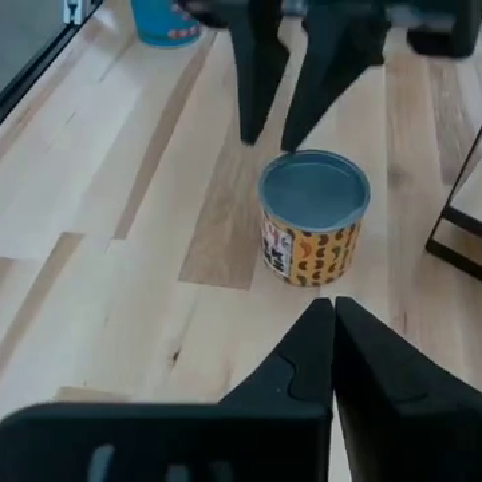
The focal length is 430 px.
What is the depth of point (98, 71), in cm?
42.5
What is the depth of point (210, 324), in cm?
26.6
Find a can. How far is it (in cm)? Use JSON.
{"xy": [316, 213], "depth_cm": 24.3}
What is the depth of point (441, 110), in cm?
41.3
